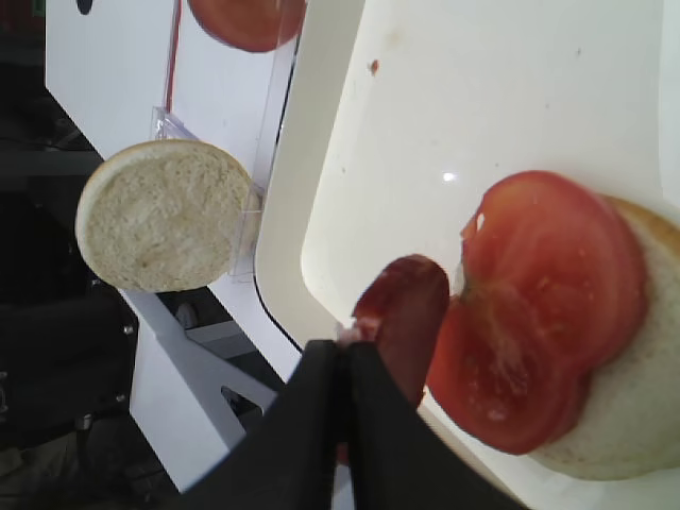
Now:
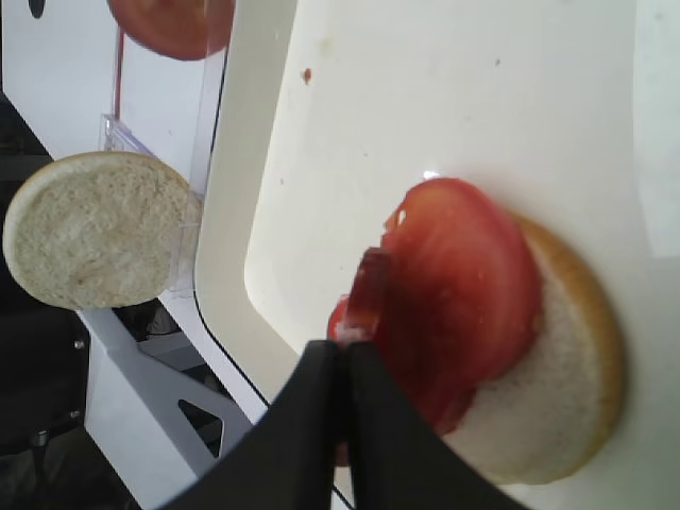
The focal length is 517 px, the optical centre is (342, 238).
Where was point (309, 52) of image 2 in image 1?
[377, 44]
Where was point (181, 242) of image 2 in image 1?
[239, 229]
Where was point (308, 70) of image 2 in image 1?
[376, 61]
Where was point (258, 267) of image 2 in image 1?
[315, 253]
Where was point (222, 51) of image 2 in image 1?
[290, 43]
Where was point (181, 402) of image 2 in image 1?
[223, 388]
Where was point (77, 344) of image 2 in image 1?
[126, 329]
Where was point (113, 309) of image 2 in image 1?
[159, 297]
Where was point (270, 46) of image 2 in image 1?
[338, 38]
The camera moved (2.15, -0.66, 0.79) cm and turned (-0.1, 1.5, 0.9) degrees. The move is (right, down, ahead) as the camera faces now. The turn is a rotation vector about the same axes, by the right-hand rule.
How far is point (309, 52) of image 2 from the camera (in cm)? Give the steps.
Same point in image 1: (377, 44)
Lens distortion: small
Corrected for the turn = (377, 44) rotated by (0.1, -1.5, -0.9) degrees = (360, 43)
Shift in x = 360 − 309 = 51 px
Pixels from centre = 360 − 342 = 18 px
Depth = (focal length × move right − pixels from centre × move ahead) ÷ shift = (517 × 2.15 − 18 × 0.79) ÷ 51 = (1111.55 − 14.22) ÷ 51 = 1097.33 ÷ 51 = 21.5 cm
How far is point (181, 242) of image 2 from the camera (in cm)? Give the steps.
Same point in image 1: (239, 229)
Lens distortion: small
Corrected for the turn = (239, 229) rotated by (0.1, -1.5, -0.9) degrees = (225, 230)
Shift in x = 225 − 181 = 44 px
Pixels from centre = 225 − 342 = -117 px
Depth = (focal length × move right − pixels from centre × move ahead) ÷ shift = (517 × 2.15 − (-117) × 0.79) ÷ 44 = (1111.55 − (-92.43)) ÷ 44 = 1203.98 ÷ 44 = 27.4 cm
